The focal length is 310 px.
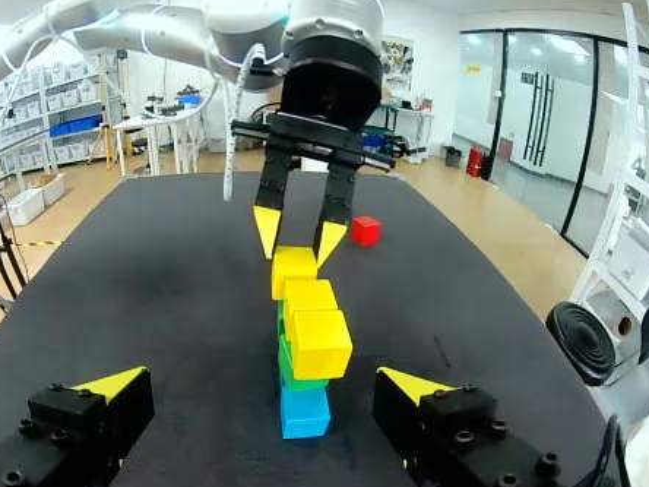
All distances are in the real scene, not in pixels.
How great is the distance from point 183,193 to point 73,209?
248.0cm

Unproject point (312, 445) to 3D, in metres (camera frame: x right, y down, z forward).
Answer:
(-0.004, 0.142, 0.185)

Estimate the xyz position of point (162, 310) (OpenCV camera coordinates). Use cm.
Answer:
(-16.4, 6.8, 27.9)

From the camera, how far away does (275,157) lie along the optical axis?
8.96 inches

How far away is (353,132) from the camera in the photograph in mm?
234

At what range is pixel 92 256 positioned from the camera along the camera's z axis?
0.341 meters

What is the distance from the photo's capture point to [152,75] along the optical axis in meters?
3.282

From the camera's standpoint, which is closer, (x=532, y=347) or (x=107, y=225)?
(x=532, y=347)

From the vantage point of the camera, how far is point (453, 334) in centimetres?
30.3

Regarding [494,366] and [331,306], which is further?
[494,366]

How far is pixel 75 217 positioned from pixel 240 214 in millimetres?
2433

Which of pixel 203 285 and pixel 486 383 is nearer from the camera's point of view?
pixel 486 383

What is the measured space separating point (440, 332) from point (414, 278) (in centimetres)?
9.7

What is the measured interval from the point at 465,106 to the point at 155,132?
4511 millimetres

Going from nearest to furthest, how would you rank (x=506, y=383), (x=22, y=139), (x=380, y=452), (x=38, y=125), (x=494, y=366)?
(x=380, y=452)
(x=506, y=383)
(x=494, y=366)
(x=22, y=139)
(x=38, y=125)

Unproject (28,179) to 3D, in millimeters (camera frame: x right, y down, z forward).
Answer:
(-4037, -1026, 2753)

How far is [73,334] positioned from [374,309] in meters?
0.320

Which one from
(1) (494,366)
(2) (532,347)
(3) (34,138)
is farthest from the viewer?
(3) (34,138)

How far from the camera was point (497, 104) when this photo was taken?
12.181ft

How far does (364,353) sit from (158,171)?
2.964m

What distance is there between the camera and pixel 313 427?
18.2cm

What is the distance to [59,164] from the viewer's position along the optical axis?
127.36 inches

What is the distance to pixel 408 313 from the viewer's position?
0.325 m
